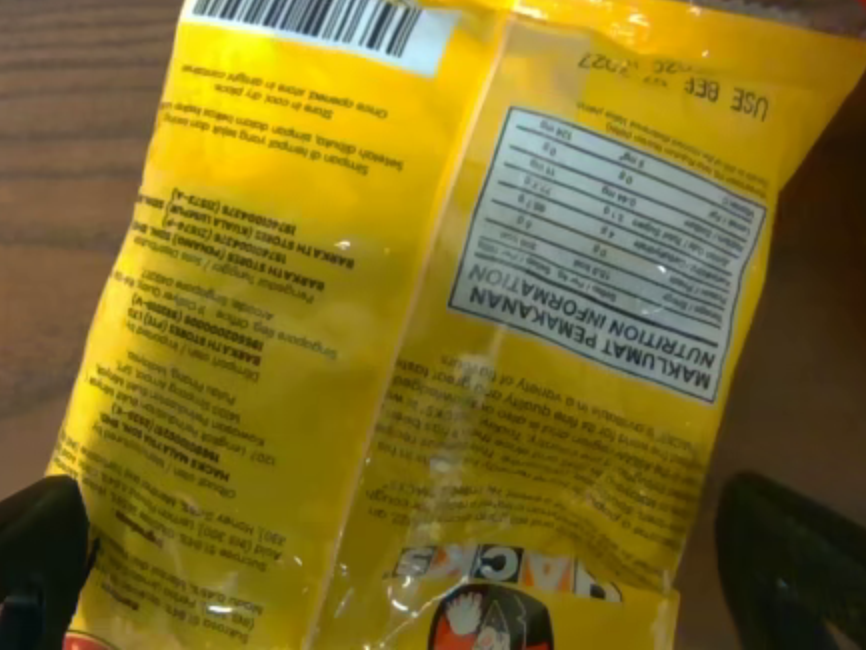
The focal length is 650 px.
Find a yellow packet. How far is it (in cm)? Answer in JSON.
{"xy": [431, 299], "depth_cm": 8.6}
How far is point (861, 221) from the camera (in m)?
0.12
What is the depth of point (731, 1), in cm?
12.3
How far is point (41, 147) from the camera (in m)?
0.14
